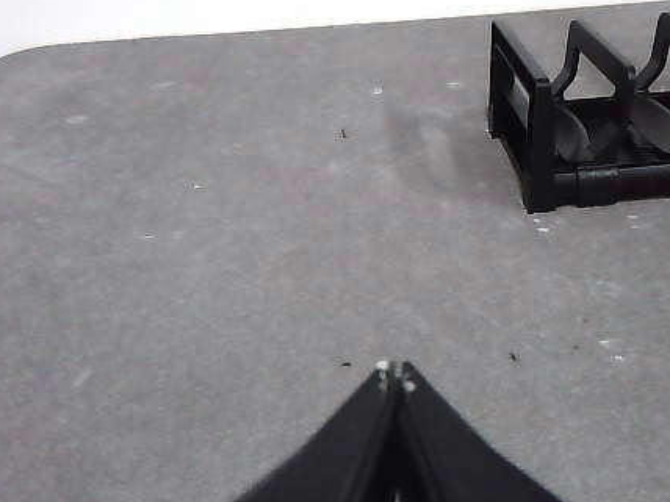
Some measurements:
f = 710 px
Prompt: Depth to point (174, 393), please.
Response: Approximately 306 mm.

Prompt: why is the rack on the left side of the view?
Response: It isn't, it's at the upper right.

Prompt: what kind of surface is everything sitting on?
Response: A flat grey surface with small specks.

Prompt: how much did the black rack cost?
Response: I can't tell its price from the photo.

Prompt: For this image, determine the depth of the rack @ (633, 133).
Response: About 417 mm from the camera.

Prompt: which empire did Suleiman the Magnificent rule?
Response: The Ottoman Empire.

